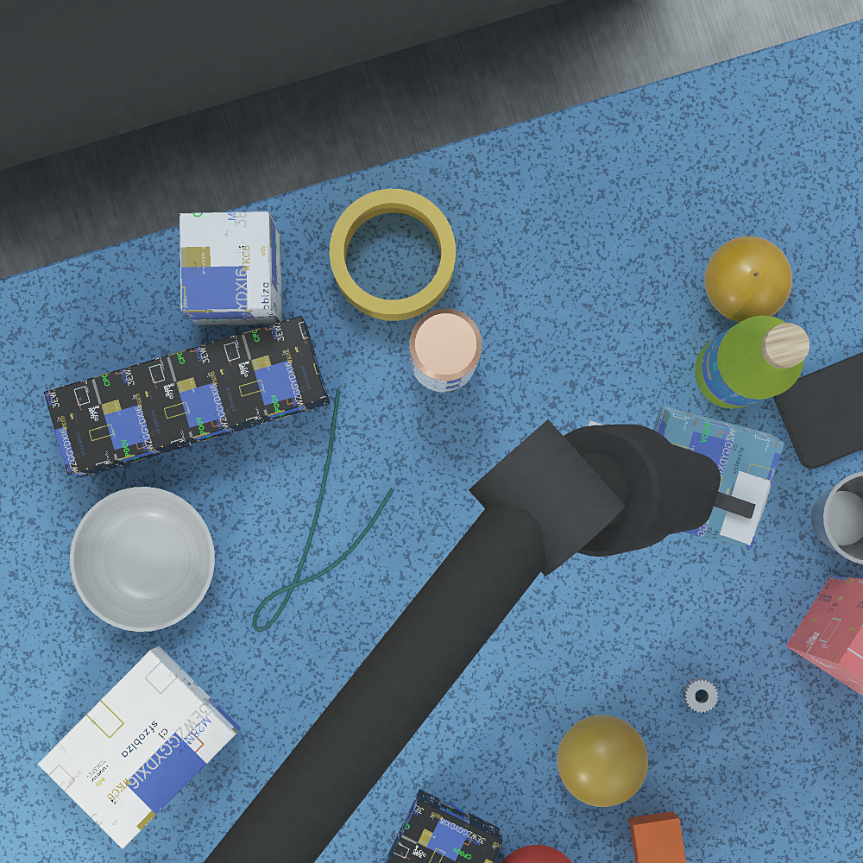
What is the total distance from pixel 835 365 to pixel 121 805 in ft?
2.15

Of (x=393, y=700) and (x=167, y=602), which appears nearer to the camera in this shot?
(x=393, y=700)

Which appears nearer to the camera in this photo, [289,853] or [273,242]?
[289,853]

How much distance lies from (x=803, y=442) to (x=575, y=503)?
24.15 inches

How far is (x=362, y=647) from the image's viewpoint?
152.9 centimetres

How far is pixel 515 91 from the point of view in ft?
7.39

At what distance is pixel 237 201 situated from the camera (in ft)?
7.37

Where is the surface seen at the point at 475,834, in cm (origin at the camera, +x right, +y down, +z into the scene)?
(3.4, 30.6, 146.3)

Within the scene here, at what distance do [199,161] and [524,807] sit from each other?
100.8cm

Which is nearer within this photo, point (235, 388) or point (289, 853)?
point (289, 853)

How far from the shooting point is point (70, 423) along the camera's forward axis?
1.47 meters

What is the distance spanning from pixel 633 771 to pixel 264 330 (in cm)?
43.8

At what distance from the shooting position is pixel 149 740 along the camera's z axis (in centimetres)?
147.4

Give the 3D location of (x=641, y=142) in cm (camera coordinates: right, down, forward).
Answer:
(16.9, -23.2, 154.9)

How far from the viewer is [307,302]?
1.54 m

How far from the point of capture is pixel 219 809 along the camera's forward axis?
1522 millimetres

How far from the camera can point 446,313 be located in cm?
140.7

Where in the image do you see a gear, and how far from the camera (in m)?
(707, 699), 1.513 m
